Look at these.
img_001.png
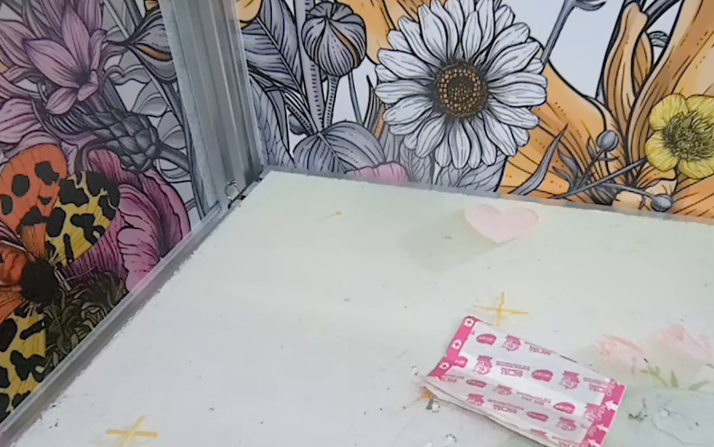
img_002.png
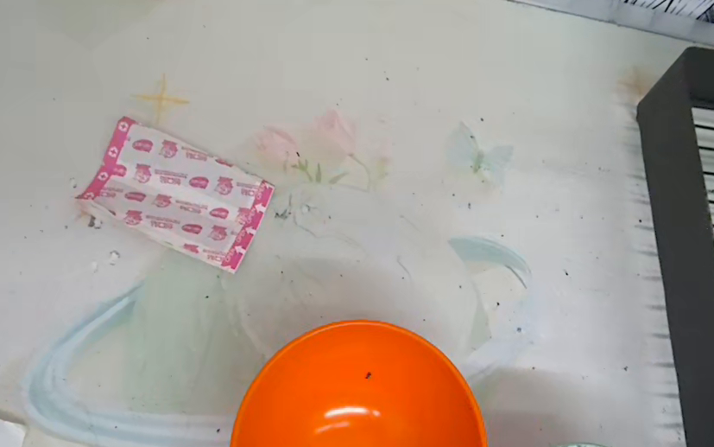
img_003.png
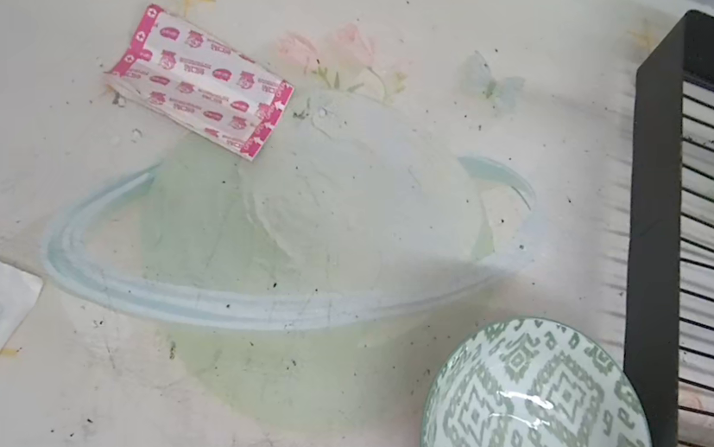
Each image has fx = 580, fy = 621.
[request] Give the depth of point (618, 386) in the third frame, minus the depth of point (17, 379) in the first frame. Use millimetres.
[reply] -81
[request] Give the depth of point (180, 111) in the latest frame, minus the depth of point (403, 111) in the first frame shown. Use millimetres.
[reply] -131
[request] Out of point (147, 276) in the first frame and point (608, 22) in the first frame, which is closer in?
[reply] point (608, 22) in the first frame
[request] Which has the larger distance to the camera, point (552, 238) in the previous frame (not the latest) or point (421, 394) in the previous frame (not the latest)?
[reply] point (552, 238) in the previous frame (not the latest)
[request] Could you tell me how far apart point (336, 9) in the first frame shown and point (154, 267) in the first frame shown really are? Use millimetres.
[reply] 226
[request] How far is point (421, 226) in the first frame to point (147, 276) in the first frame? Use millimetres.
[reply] 212
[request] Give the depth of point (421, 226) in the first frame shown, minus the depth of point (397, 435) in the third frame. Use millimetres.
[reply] 106
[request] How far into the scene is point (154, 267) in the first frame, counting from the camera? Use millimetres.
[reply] 469
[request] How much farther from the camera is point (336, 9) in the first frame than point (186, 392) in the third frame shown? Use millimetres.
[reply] 167
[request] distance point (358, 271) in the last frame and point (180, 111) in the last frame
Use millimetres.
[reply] 126
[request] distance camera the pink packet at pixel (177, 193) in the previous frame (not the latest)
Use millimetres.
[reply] 344
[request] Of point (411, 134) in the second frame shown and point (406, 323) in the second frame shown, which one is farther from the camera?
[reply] point (411, 134) in the second frame shown
